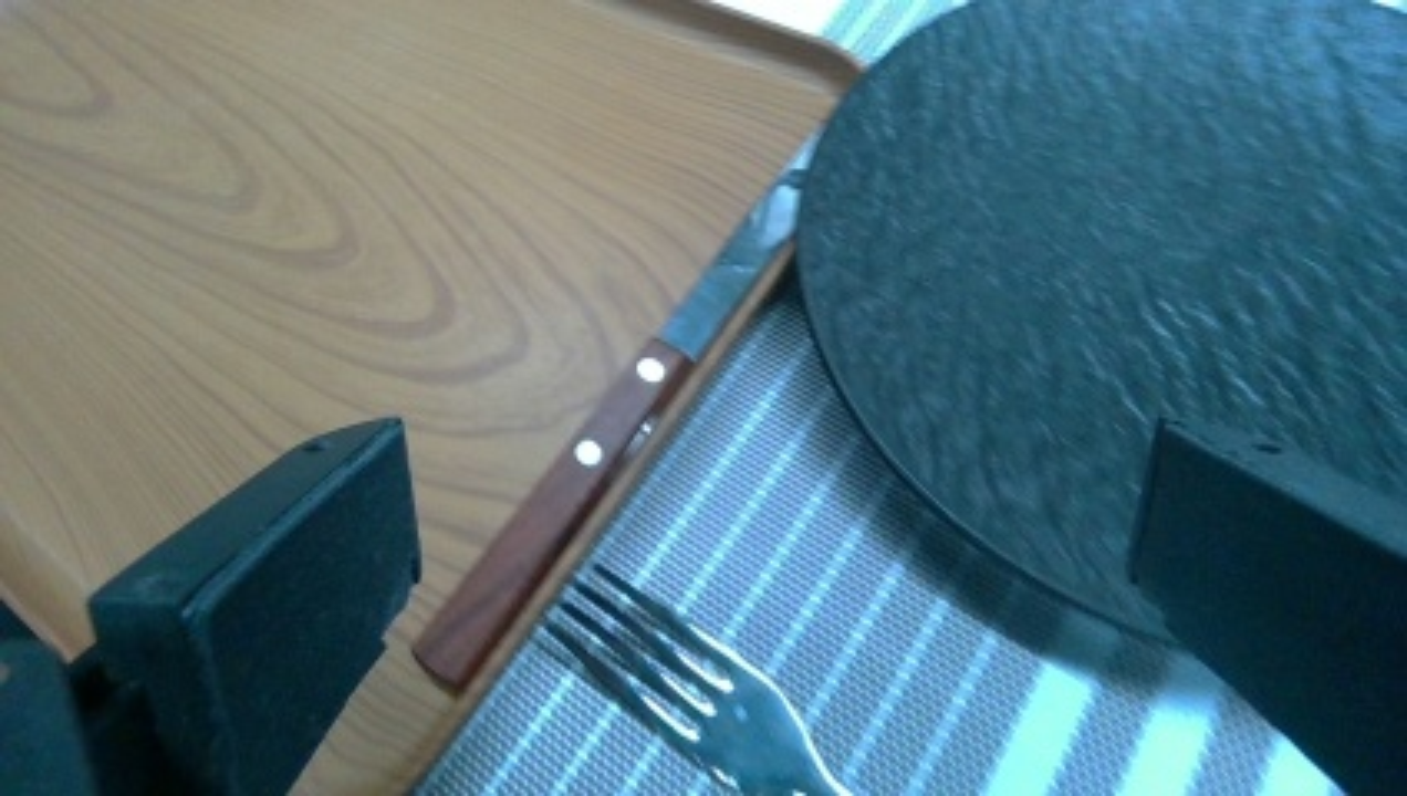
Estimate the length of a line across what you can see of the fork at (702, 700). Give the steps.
True span ≈ 2.4 cm
Opposite edges: (670, 742), (737, 655)
Apparent span = √((737 - 670)² + (742 - 655)²) = 110 px
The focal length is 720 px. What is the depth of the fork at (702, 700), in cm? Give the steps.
Distance = focal length × true span / apparent span = 720 × 2.4 / 110 = 15.7 cm
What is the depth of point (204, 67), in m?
0.275
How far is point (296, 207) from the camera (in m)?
0.239
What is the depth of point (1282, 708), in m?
0.072
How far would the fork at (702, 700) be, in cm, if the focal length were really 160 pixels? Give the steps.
Distance = focal length × true span / apparent span = 160 × 2.4 / 110 = 3.5 cm
